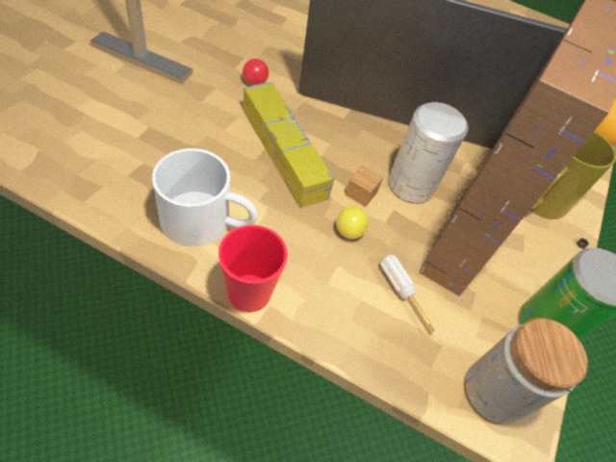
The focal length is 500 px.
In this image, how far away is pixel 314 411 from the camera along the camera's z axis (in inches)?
53.60

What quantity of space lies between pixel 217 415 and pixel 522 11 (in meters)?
1.183

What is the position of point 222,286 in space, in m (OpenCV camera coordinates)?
(-0.096, 0.062, 0.566)

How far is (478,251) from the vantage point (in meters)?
0.532

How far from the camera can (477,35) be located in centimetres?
60.2

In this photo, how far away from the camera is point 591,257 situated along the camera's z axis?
1.653 ft

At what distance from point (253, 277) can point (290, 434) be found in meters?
0.888

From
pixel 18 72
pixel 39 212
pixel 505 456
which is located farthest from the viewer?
pixel 18 72

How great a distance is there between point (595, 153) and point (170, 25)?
2.187ft

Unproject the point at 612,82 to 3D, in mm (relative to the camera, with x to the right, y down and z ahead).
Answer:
(235, -115, 388)

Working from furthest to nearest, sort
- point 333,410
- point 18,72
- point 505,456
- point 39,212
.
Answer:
point 333,410
point 18,72
point 39,212
point 505,456

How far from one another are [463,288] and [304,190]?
22.1 cm

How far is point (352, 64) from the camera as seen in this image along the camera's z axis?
69.1 cm

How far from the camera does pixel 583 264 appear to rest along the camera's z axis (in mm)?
497

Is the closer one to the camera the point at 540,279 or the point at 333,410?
the point at 540,279

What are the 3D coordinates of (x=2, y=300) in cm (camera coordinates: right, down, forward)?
(-86.3, 19.7, 141.9)

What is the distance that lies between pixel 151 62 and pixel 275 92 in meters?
0.203

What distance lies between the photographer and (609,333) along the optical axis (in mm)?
1632

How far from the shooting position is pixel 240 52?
0.809 meters

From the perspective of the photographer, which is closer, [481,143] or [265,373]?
[481,143]

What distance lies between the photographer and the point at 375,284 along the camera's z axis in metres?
0.595

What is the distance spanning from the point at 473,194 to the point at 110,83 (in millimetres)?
538
